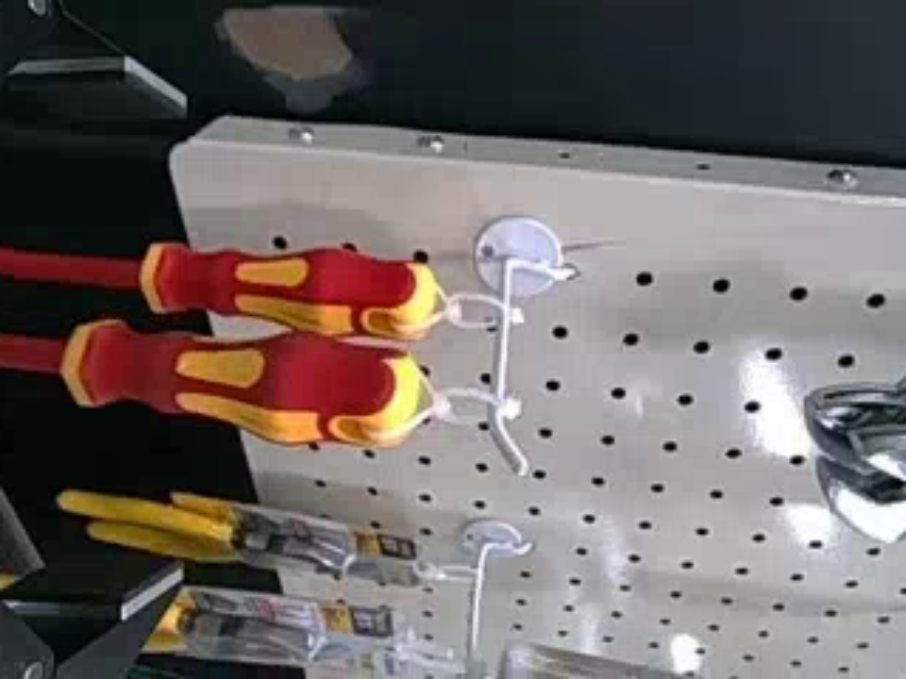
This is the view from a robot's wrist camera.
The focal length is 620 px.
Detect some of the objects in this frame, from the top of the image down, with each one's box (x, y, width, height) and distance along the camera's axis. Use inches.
1. white pegboard hook: [476, 215, 102, 260]; 9.1 in
2. yellow handled pliers: [57, 489, 297, 85]; 12.5 in
3. white pegboard hook: [461, 521, 74, 158]; 13.3 in

